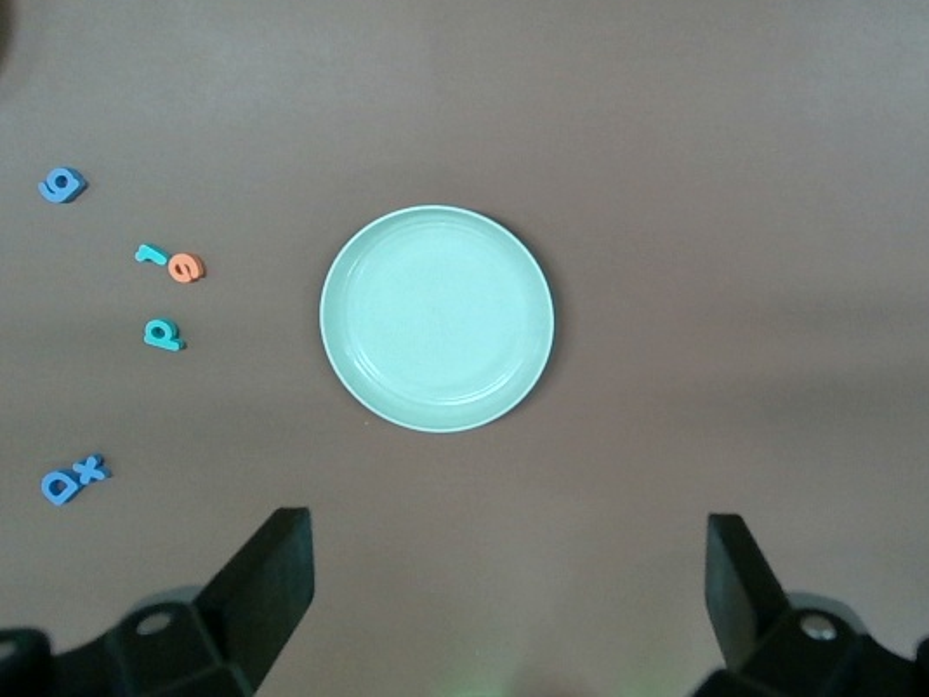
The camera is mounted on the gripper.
Q: lateral offset of the round mint-green plate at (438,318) from the end effector's fingertips. Give it in centimetres. Reply in plain English.
=> Measured sideways from the fingers, the position of the round mint-green plate is 9.2 centimeters to the left.
What forward distance along the gripper's pointing direction separates the fingertips from the round mint-green plate, in centimetres? Reply in plain English.
=> Along the tool axis, the round mint-green plate sits beyond the tool tip by 42.8 centimeters.
